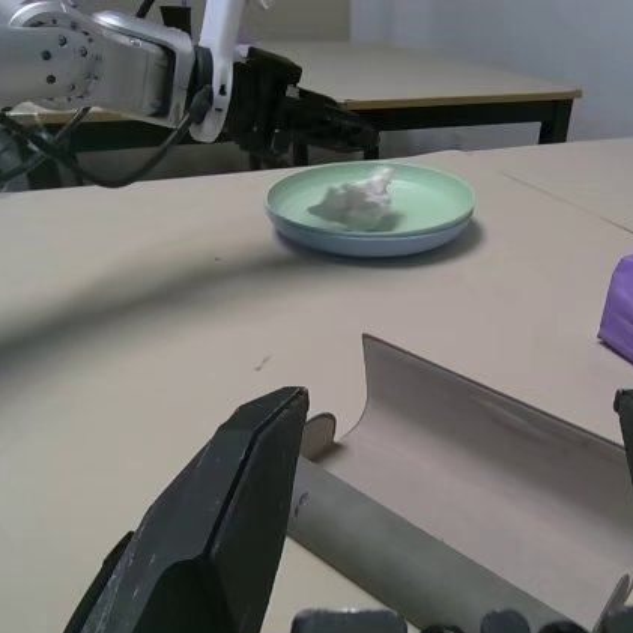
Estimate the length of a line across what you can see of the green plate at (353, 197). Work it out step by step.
True size: about 18.8 cm
Opposite edges: (268, 192), (472, 206)
Size in the image = sqrt((472 - 268)^2 + (206 - 192)^2) = 204 px
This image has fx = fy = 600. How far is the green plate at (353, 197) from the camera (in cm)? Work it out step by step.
Distance from the camera = focal length * true size / size in the image = 600 * 18.8 / 204 = 55.3 cm
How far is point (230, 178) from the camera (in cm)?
67.8
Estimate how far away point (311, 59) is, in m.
1.679
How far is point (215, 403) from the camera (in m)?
0.321
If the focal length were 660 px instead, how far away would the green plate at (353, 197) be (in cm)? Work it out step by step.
Distance from the camera = focal length * true size / size in the image = 660 * 18.8 / 204 = 60.8 cm
